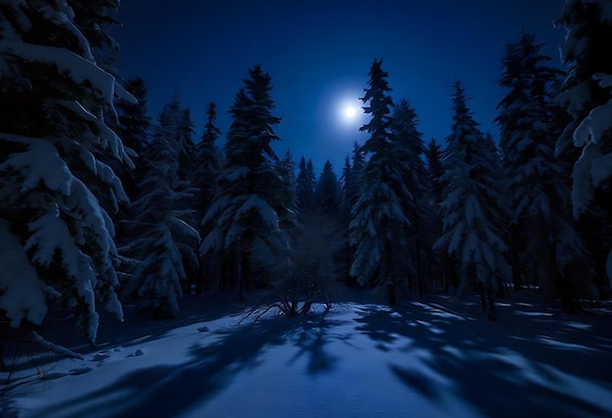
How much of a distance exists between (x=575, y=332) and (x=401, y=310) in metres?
6.82

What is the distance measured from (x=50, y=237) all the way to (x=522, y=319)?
696 inches

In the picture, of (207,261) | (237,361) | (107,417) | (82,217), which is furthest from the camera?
(207,261)

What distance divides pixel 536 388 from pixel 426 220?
22.2 m

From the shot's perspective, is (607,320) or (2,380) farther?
(607,320)

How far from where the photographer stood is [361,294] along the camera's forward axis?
2618 centimetres

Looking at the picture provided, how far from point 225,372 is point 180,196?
1111cm

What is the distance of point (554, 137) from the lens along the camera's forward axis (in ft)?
52.6

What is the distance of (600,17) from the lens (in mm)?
8015

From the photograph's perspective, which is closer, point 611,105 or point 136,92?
point 611,105

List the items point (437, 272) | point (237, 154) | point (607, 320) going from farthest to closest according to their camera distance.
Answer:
point (437, 272) > point (237, 154) > point (607, 320)

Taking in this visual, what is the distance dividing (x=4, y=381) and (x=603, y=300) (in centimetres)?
2996

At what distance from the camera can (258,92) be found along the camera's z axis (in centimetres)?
1959

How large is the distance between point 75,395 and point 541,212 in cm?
1916

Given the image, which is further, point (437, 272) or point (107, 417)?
point (437, 272)

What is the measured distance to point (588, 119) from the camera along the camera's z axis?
18.1ft

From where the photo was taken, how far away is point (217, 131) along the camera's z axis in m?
26.8

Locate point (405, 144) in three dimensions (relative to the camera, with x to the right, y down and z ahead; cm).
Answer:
(912, -590, 2502)

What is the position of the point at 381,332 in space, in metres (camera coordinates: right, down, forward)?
(2.57, 4.16, 9.37)

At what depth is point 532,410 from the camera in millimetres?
3880

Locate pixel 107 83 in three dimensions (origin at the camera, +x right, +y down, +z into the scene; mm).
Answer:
(-3537, -2237, 4810)

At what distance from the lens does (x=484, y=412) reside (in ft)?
12.7

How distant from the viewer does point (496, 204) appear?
52.1 feet
